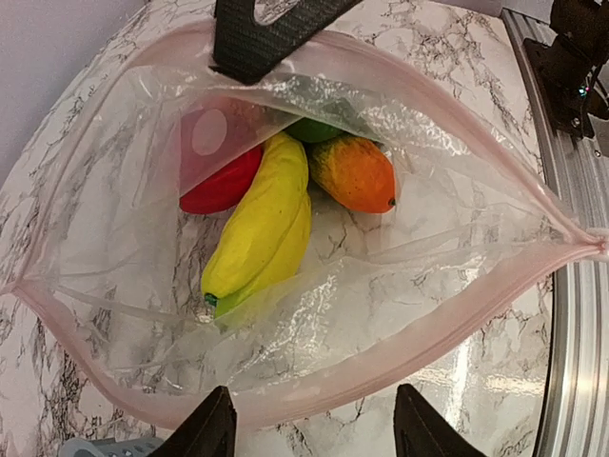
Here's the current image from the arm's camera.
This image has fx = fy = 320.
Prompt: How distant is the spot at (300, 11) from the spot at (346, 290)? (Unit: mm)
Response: 199

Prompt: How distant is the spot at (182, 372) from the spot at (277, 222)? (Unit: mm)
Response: 146

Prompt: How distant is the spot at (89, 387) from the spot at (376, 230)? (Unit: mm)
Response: 289

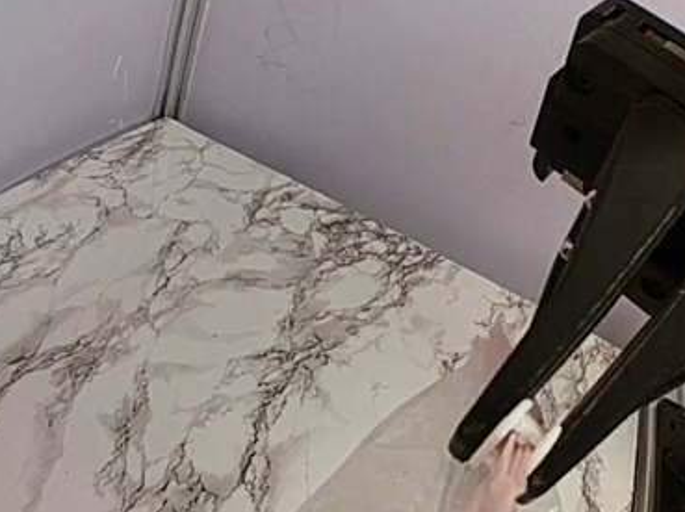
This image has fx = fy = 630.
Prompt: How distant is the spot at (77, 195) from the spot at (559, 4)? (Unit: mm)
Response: 554

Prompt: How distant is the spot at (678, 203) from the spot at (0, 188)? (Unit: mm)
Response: 693

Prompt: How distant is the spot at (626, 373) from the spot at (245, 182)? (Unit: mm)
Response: 681

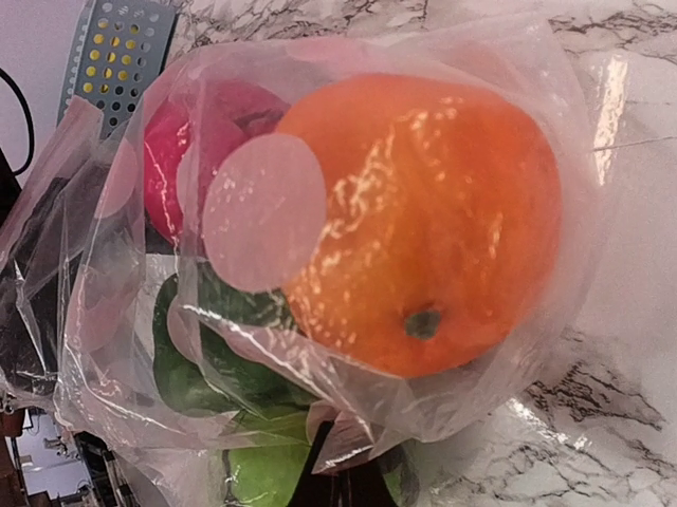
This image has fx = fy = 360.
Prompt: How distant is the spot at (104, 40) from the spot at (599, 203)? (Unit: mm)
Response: 357

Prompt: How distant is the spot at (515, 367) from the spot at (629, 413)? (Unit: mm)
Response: 44

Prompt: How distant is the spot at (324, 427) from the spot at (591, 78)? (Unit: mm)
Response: 127

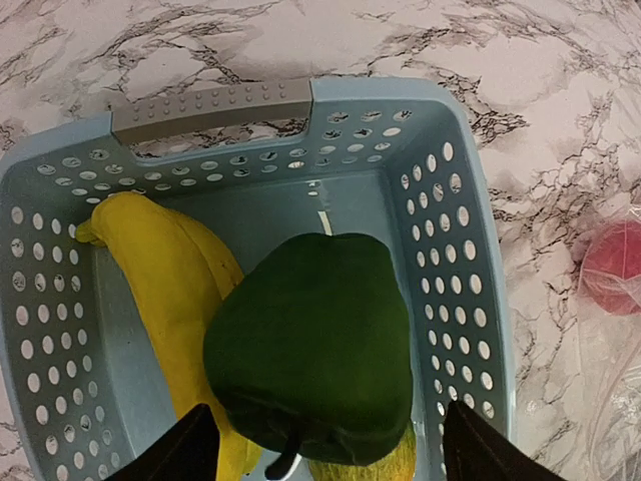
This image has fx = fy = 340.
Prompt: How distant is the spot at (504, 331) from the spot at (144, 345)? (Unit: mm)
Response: 188

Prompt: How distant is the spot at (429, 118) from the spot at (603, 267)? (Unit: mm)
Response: 196

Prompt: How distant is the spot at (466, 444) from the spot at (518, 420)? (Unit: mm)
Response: 191

